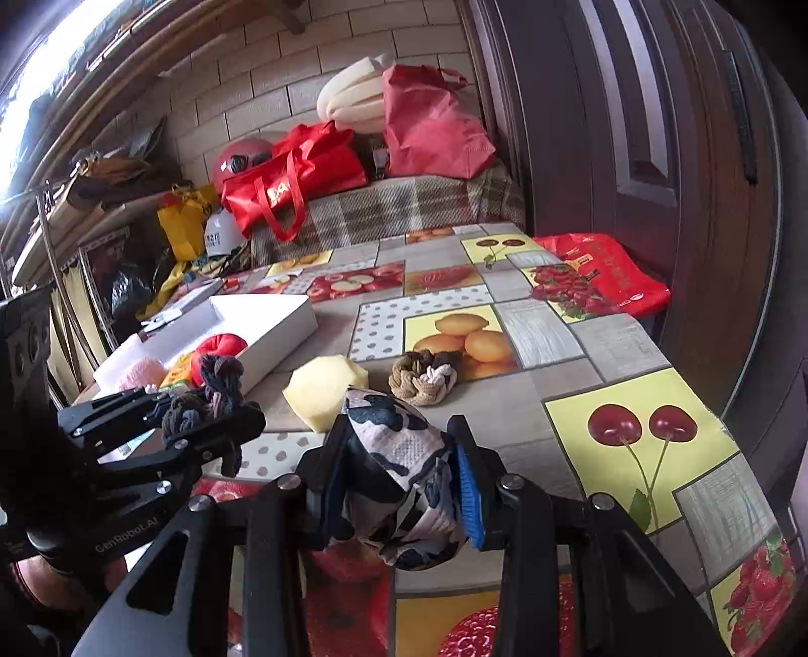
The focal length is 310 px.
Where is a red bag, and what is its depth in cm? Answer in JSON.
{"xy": [601, 278], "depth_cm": 54.3}
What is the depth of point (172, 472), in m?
0.097
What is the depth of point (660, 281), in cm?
45.0
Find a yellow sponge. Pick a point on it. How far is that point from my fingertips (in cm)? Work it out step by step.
Where the fingertips would meet: at (403, 428), depth: about 12.9 cm
Yellow sponge: at (323, 389), depth: about 22.9 cm
Ahead = object depth - fingertip depth = 22.9 - 12.9 = 10.0 cm
Right of the fingertips: about -5.9 cm
Down from the fingertips: about -0.1 cm
Distance = sqrt(ahead^2 + right^2 + down^2) = sqrt(10.0^2 + (-5.9)^2 + (-0.1)^2) = 11.6 cm
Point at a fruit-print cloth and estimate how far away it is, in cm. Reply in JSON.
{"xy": [632, 420], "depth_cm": 16.5}
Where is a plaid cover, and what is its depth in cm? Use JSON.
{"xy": [394, 213], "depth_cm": 73.3}
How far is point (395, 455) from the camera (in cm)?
9.3
